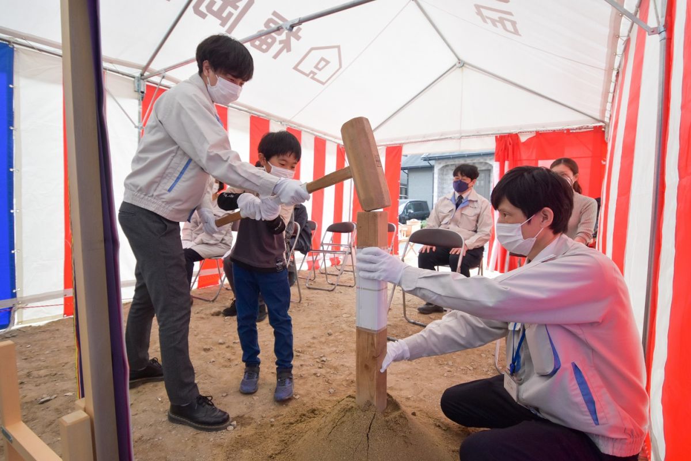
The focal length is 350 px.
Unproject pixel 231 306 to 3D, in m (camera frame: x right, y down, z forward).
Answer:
(-1.12, 0.75, 3.45)

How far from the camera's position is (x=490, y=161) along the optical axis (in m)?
15.0

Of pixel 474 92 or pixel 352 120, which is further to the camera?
pixel 474 92

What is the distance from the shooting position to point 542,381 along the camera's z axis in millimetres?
1059

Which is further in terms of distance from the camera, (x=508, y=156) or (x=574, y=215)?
(x=508, y=156)

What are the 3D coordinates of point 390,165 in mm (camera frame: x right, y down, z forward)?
(873, -1250, 6746)

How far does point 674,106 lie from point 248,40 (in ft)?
11.0

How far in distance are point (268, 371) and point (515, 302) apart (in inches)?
68.1

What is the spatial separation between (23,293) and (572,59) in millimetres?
5650

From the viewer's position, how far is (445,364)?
2.45 meters

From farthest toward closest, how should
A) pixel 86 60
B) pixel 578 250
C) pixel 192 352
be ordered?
pixel 192 352, pixel 578 250, pixel 86 60

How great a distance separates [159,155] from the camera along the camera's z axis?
1.42m

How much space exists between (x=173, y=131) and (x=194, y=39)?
8.67 ft

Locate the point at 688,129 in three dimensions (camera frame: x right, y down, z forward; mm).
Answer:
(1146, -335, 1166)

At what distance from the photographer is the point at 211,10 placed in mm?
3172

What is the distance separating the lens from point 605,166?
4.55m

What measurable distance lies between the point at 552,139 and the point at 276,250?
513 cm

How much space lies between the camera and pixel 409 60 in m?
4.62

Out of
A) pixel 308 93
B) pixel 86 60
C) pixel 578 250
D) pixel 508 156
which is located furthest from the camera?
pixel 508 156

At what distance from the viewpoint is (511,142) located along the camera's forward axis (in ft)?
18.4

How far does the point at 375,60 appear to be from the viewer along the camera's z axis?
4.48 metres

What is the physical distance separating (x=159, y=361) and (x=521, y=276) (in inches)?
90.1
